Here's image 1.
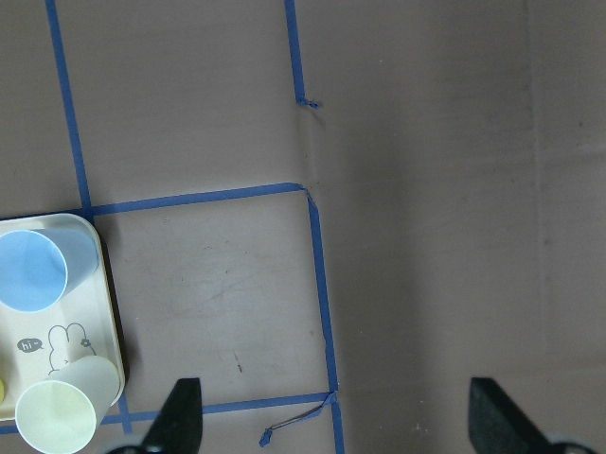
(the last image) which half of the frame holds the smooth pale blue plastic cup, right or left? left
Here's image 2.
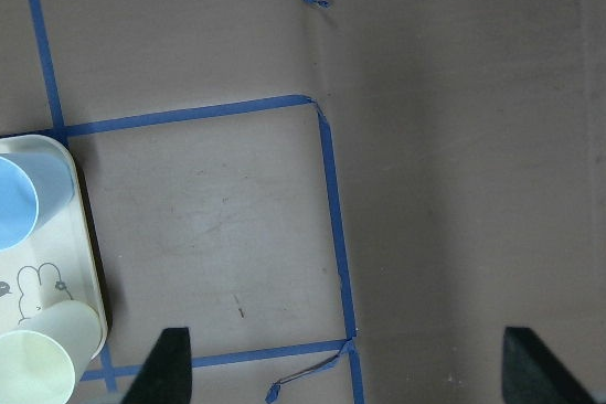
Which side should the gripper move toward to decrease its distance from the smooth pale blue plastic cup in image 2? left
